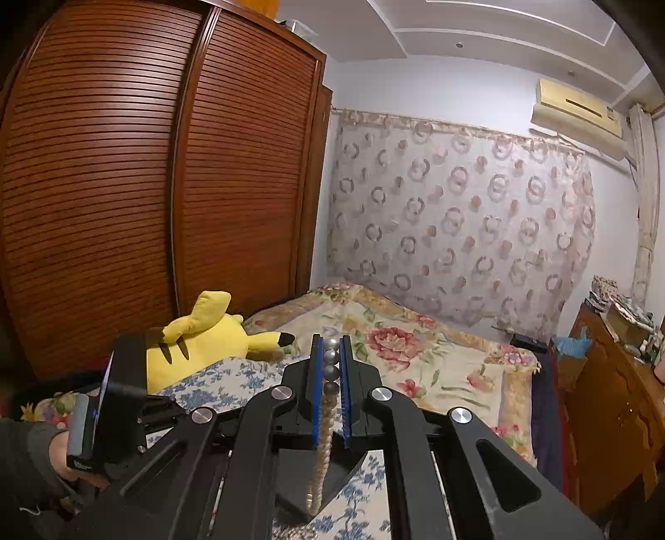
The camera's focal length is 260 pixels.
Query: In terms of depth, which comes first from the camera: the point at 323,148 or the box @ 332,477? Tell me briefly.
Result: The box @ 332,477, I think.
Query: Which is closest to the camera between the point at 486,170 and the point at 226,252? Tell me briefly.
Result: I'd say the point at 226,252.
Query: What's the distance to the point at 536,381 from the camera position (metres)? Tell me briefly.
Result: The camera is 0.84 m from the point at 536,381.
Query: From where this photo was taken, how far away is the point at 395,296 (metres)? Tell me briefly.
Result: I'd say 2.20 m.
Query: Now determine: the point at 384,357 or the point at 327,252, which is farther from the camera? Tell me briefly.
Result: That's the point at 327,252.
